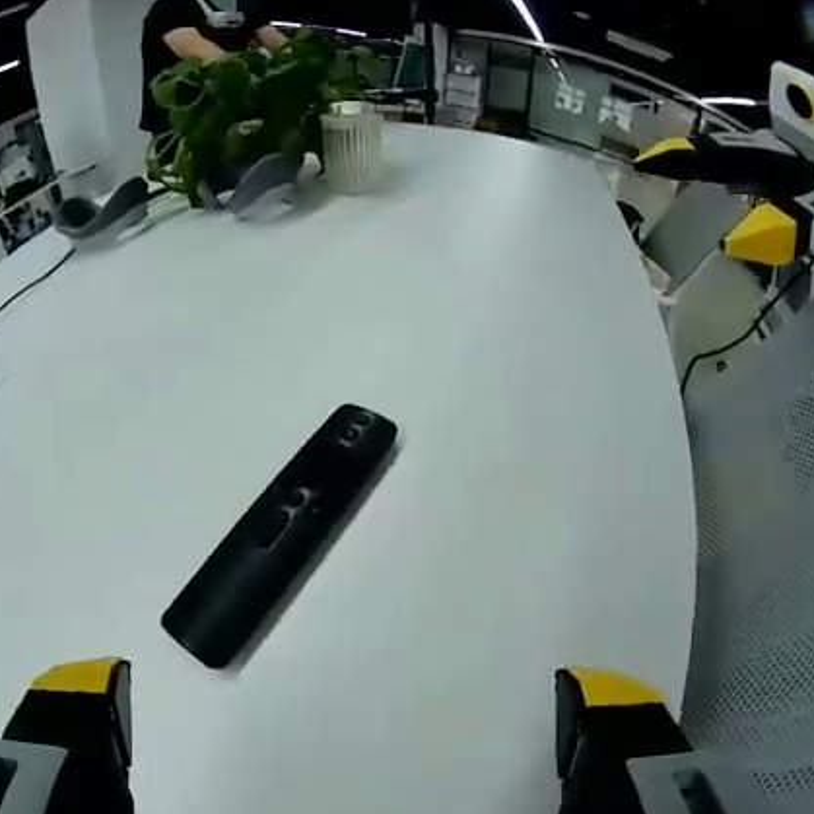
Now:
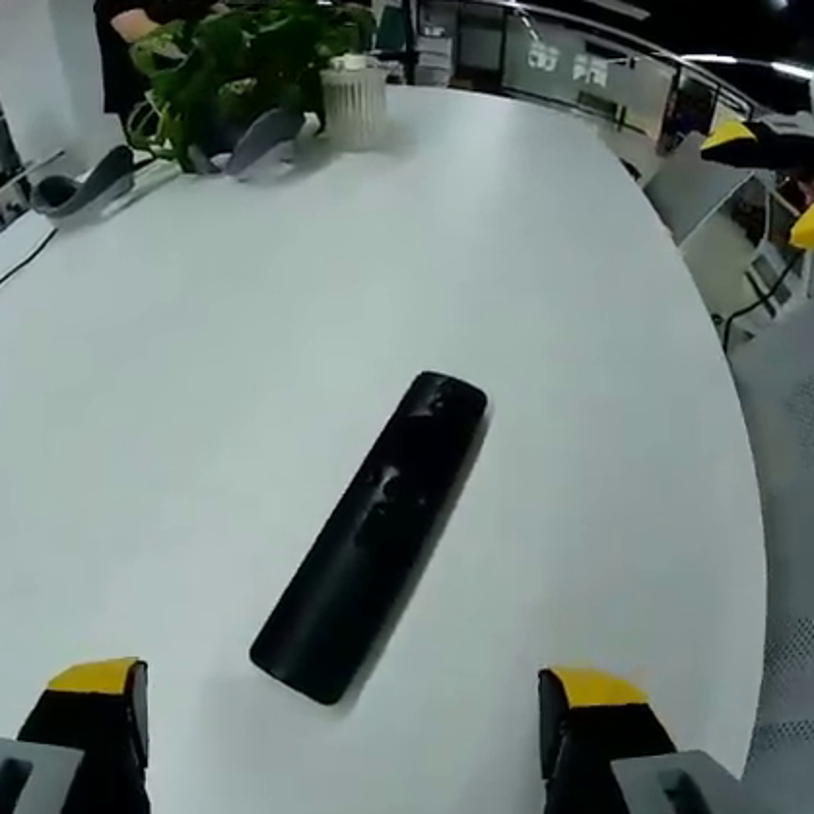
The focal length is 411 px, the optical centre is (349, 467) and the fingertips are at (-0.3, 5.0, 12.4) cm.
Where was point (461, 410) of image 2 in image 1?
[373, 440]
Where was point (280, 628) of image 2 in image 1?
[192, 606]
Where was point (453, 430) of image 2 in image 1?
[364, 457]
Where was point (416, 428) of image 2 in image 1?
[328, 453]
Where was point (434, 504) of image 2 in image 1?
[333, 518]
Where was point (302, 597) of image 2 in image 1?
[211, 584]
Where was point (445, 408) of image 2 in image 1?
[359, 438]
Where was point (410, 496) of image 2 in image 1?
[312, 510]
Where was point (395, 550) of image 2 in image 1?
[291, 554]
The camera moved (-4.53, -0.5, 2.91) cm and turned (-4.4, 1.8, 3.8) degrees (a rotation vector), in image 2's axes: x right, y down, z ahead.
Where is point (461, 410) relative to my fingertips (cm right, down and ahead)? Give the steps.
In image 1: (373, 440)
Lens distortion: small
Corrected for the turn = (373, 440) rotated by (4.4, -1.8, -3.8) degrees = (357, 407)
Disparity in x = 357 - 461 = -104 px
Pixels from centre = 357 - 349 = 8 px
Depth = (focal length * move right - pixels from centre * move ahead) / disparity = (411 * (-4.53) - 8 * 2.91) / (-104) = (-1861.83 - 23.28) / (-104) = -1885.11 / (-104) = 18.1 cm
Right of the camera: about 5.1 cm
Down from the camera: about -2.6 cm
Offset = (right, down, depth) - fingertips = (5.1, -2.6, 18.1) - (-0.3, 5.0, 12.4) = (5.4, -7.6, 5.7) cm
Between the fingers? no
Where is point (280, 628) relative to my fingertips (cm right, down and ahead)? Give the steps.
In image 1: (192, 606)
Lens distortion: too large to triangulate
Depth by eye: about 13.7 cm
Right of the camera: about -2.5 cm
Down from the camera: about 5.7 cm
Offset = (right, down, depth) - fingertips = (-2.5, 5.7, 13.7) - (-0.3, 5.0, 12.4) = (-2.2, 0.7, 1.3) cm
Between the fingers? maybe
